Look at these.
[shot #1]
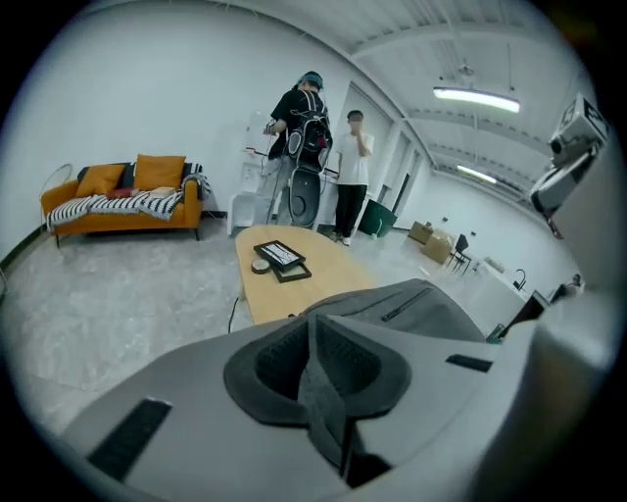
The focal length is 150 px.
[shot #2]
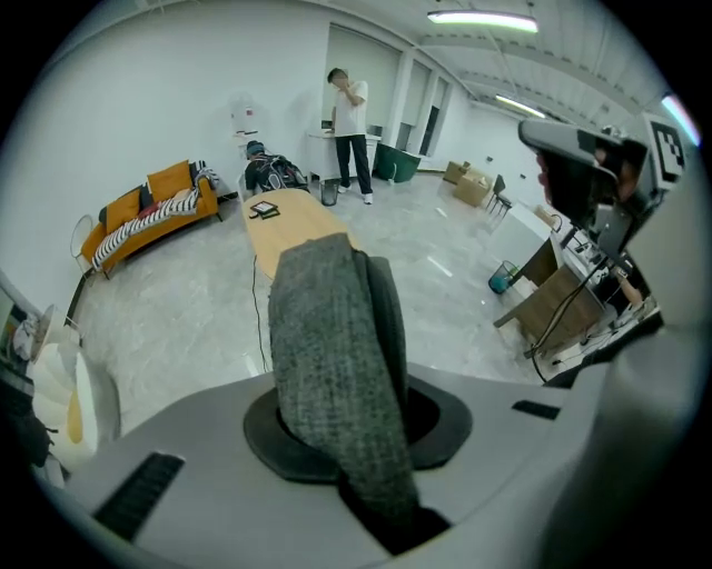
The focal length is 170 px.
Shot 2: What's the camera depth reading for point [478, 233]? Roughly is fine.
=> 2.1 m
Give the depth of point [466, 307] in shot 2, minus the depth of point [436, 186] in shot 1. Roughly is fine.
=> -2.8 m
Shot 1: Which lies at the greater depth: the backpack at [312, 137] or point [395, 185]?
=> point [395, 185]
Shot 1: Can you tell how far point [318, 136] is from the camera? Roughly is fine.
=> 0.9 m
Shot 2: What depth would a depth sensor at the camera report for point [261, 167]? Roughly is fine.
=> 1.2 m
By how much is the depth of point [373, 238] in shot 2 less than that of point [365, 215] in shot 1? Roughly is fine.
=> 1.1 m
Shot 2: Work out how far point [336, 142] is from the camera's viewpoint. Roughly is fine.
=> 1.8 m
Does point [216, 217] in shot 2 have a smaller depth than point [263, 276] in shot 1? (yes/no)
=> no
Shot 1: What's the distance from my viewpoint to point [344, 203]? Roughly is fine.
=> 1.8 m
